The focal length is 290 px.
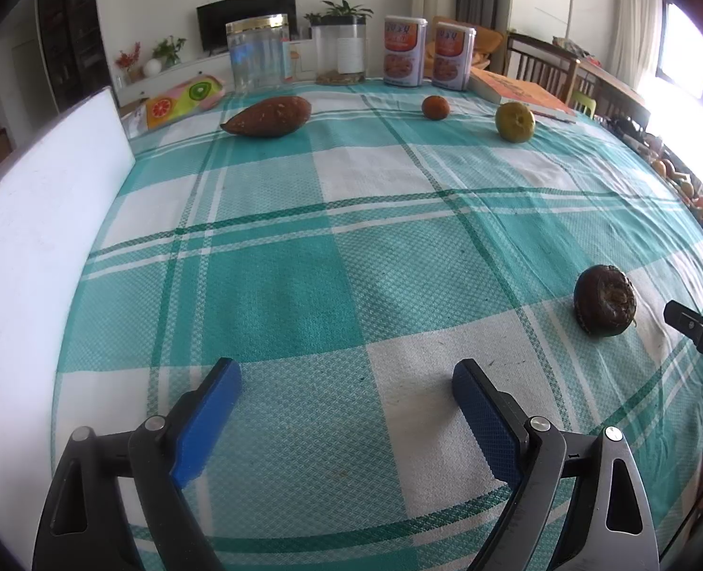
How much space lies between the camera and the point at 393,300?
0.137 meters

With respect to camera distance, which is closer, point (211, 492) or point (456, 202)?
point (211, 492)

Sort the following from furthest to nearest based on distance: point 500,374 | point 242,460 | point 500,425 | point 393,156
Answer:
point 393,156
point 500,374
point 242,460
point 500,425

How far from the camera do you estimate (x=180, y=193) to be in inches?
7.71

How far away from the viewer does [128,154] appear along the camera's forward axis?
222mm

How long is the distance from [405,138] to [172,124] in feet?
1.013

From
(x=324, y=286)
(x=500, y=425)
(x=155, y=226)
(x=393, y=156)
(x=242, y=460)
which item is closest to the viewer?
(x=500, y=425)

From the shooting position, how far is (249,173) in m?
0.208

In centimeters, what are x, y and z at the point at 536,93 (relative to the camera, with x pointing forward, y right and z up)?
(38.2, 35.4, 36.1)

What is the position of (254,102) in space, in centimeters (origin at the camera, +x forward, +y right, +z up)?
(32.4, -12.9, 24.7)

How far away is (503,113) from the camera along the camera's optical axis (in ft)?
0.811

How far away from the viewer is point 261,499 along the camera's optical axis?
0.273 ft

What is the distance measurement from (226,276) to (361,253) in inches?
2.85

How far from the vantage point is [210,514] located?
7.7 cm

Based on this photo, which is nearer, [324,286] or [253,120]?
[324,286]

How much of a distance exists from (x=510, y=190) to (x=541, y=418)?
18.7 cm

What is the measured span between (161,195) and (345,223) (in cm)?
15.9

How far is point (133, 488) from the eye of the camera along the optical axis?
7.6 centimetres

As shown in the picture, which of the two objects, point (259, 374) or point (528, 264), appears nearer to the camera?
point (259, 374)

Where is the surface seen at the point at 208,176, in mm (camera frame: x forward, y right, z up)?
(209, -117, 90)

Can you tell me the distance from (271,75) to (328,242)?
0.344 m

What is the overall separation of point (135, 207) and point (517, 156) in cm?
35.8

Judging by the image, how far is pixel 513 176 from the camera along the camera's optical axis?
8.47 inches
